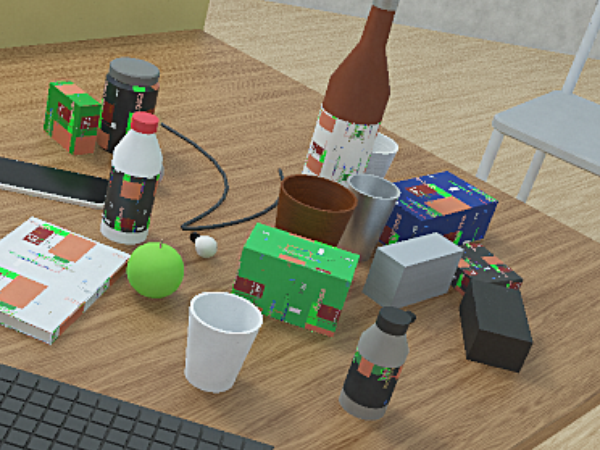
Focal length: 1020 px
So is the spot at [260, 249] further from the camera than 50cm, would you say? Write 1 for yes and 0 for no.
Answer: 1
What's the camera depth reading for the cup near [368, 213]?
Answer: 123.3cm, roughly.
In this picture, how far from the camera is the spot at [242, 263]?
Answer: Looks like 108.7cm.
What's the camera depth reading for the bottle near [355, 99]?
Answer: Estimated at 124.2cm.
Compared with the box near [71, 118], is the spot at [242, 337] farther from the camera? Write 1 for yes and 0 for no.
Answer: 0
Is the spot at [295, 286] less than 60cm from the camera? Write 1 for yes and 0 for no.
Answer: 0
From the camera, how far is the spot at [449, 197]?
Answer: 136.6cm or so.
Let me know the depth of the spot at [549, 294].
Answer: The spot at [549, 294] sits about 132.6cm away.
